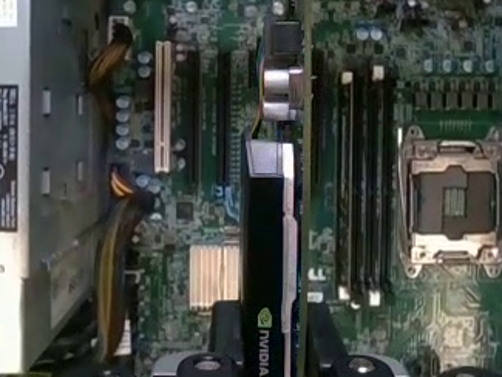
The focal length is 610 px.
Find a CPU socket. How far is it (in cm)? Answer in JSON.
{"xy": [454, 192], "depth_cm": 40.9}
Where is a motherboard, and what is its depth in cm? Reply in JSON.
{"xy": [448, 158], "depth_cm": 40.8}
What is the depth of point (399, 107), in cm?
40.9
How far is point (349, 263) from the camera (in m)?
0.409
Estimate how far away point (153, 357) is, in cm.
40.8
